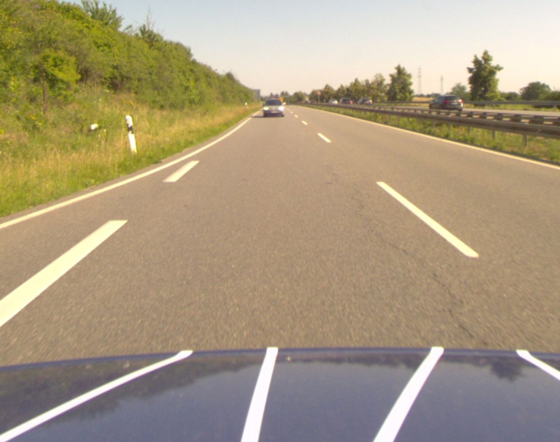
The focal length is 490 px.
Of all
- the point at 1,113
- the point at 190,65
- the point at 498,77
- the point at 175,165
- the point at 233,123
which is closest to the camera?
the point at 175,165

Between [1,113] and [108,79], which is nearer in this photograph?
[1,113]

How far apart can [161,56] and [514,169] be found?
25159 millimetres

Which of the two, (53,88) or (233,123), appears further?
(233,123)

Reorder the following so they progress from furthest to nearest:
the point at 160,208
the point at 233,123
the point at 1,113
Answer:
the point at 233,123 > the point at 1,113 > the point at 160,208

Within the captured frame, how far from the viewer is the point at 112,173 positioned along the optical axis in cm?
1038

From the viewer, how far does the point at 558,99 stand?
41.6m

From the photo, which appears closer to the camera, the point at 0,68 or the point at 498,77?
the point at 0,68

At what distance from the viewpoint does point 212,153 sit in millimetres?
14912

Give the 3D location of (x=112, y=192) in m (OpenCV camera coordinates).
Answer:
(-3.17, -0.56, 9.23)

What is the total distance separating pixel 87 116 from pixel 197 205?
12.1 meters

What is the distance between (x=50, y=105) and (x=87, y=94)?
107 inches

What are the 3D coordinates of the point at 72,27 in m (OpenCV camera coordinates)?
(-9.21, -8.36, 19.96)

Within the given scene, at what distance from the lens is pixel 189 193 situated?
29.2 feet

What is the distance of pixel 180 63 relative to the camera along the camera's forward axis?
37.4 m

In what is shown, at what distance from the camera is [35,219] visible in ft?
24.1

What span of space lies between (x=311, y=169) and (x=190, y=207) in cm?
403

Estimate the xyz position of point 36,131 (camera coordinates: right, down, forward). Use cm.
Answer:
(-748, -270, 1457)

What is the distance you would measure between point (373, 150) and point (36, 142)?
9.97 m

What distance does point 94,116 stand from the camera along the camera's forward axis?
60.1 feet

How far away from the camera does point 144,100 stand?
24694 millimetres

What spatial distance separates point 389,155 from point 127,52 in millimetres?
17827

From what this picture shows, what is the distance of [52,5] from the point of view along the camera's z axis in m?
23.0
